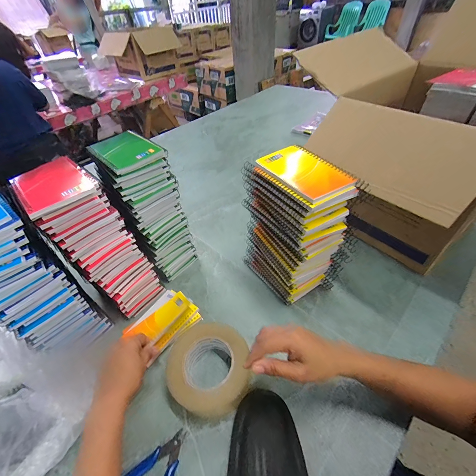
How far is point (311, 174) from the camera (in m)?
0.353
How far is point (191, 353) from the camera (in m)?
0.364
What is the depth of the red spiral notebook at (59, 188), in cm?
35.2
